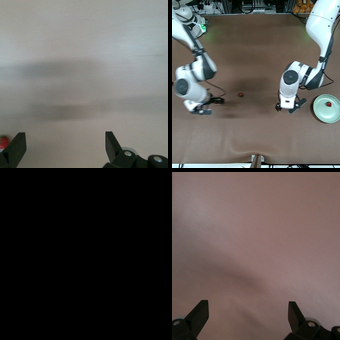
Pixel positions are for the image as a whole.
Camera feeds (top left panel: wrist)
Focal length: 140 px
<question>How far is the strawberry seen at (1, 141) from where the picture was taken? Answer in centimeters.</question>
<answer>Approx. 27.2 cm.</answer>
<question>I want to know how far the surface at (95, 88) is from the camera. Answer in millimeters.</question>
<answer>Approx. 259 mm.</answer>
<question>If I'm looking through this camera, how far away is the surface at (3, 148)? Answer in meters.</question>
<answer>Approx. 0.266 m.</answer>
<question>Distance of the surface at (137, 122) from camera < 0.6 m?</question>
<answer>Yep.</answer>
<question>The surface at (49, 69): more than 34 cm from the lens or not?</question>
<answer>Nope.</answer>
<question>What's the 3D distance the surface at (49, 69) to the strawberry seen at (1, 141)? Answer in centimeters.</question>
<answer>Approx. 18.6 cm.</answer>
